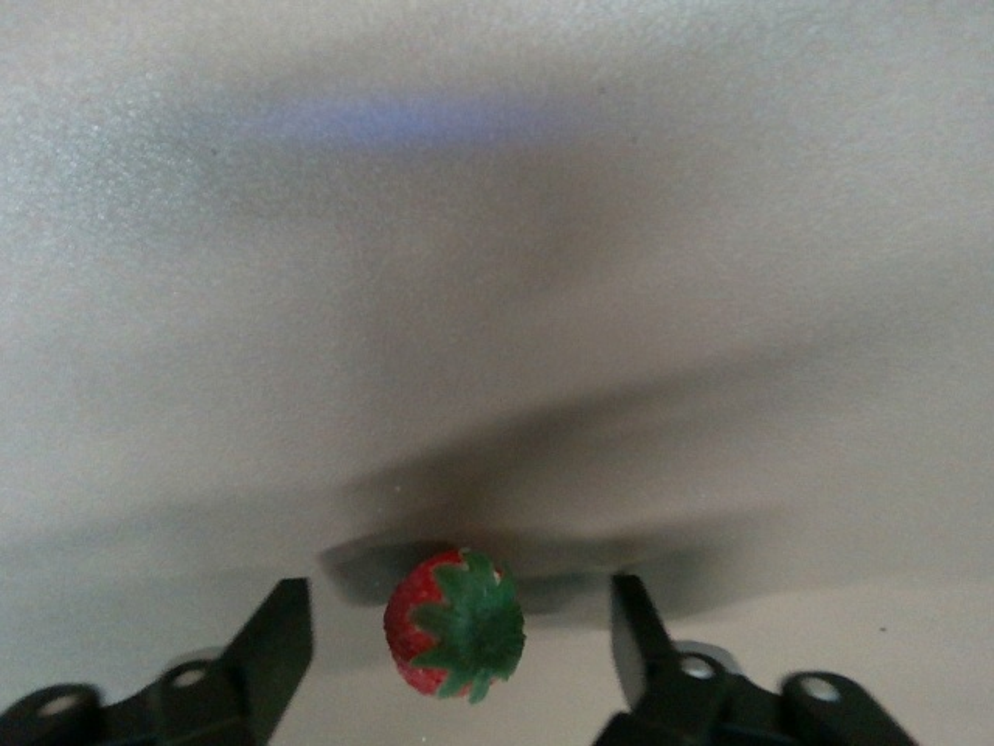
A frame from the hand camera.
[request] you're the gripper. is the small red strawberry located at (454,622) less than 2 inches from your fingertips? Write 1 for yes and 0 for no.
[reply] 1
